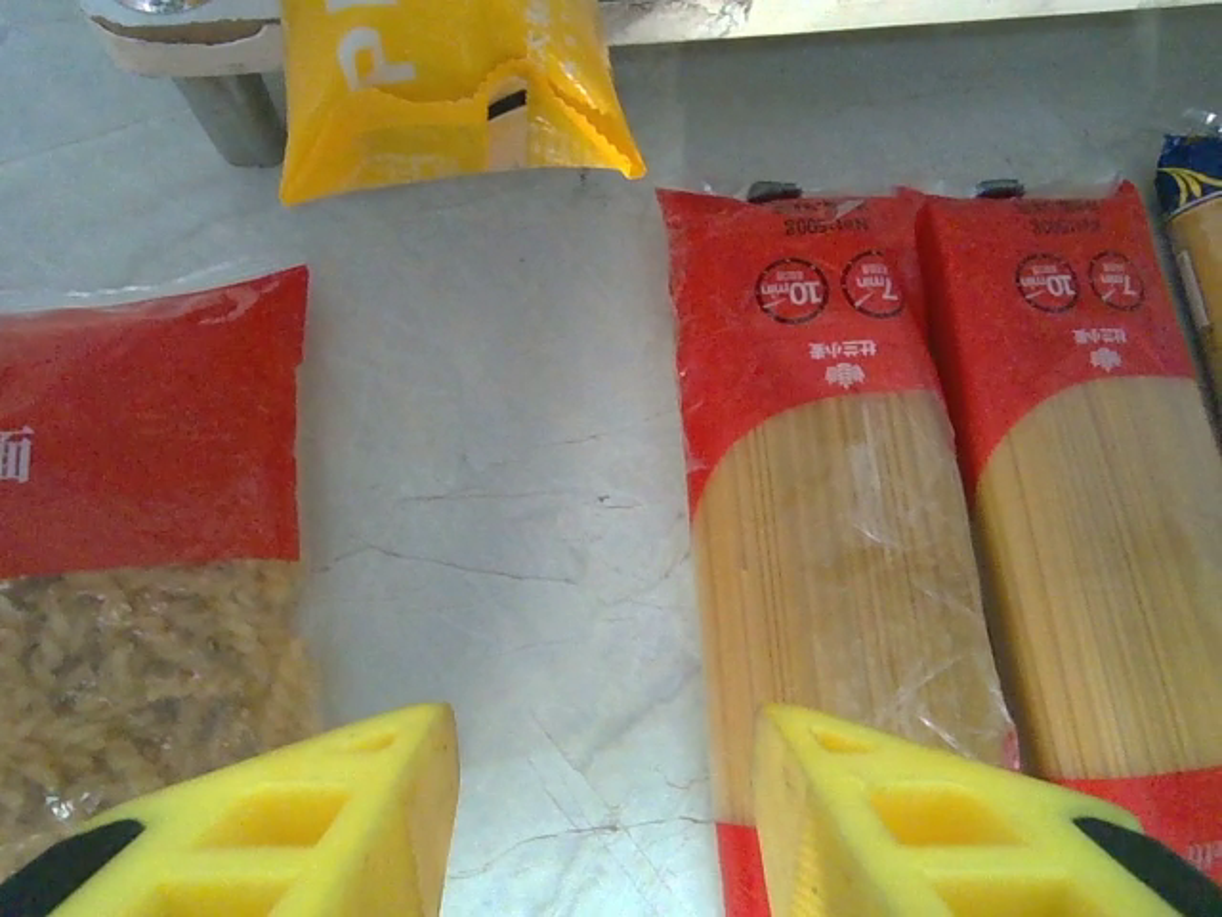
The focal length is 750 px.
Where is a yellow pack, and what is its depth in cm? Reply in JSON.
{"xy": [409, 90], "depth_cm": 15.2}
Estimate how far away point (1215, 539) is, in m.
0.216
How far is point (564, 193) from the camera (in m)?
0.254
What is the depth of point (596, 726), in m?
0.207
